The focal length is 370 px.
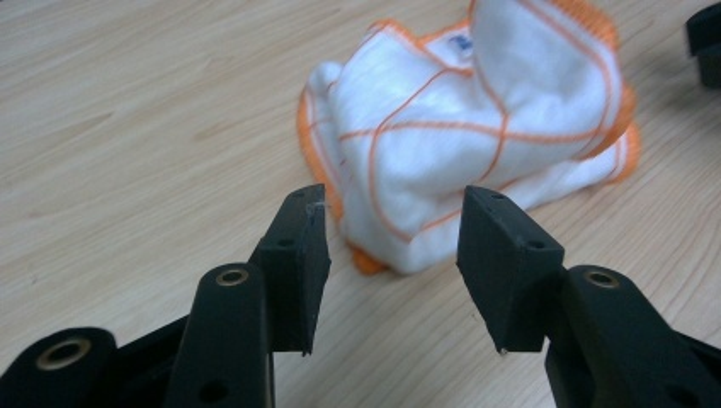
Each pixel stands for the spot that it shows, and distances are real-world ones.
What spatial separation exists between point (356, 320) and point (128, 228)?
4.90 inches

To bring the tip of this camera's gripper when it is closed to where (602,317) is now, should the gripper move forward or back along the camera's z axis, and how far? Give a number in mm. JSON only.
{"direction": "back", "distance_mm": 54}

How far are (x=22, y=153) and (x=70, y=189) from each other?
0.048m

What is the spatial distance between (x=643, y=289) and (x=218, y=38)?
29.9cm

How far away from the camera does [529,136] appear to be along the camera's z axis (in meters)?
0.134

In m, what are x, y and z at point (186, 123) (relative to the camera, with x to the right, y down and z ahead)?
(-0.106, -0.049, 0.224)

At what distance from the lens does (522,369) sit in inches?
5.67

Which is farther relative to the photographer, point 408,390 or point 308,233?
point 408,390

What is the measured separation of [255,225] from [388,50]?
10.5 cm

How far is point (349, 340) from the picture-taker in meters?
0.152

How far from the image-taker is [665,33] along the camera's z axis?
25.2 centimetres

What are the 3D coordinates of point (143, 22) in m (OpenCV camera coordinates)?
(-0.169, -0.141, 0.285)

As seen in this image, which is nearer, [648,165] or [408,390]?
[408,390]

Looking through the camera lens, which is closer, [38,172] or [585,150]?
[585,150]

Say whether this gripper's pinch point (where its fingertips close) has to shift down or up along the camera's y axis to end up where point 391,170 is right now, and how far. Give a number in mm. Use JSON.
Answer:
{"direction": "up", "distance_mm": 19}

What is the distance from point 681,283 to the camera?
0.523 feet

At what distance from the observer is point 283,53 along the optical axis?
0.843ft

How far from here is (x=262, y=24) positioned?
277mm

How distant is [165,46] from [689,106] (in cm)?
34.3

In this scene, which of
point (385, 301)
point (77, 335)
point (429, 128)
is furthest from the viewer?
point (385, 301)

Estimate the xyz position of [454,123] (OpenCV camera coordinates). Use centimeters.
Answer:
(3.4, -3.0, 13.4)

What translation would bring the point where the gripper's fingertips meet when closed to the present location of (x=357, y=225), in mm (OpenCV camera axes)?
(-11, 1, 39)

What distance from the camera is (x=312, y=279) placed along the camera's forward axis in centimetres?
8.4

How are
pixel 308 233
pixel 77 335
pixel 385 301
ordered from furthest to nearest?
pixel 385 301 > pixel 308 233 > pixel 77 335

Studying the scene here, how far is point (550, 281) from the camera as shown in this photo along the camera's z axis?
0.243 feet

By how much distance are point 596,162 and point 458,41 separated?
4.16 inches

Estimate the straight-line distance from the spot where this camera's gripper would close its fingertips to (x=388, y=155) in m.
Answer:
0.028
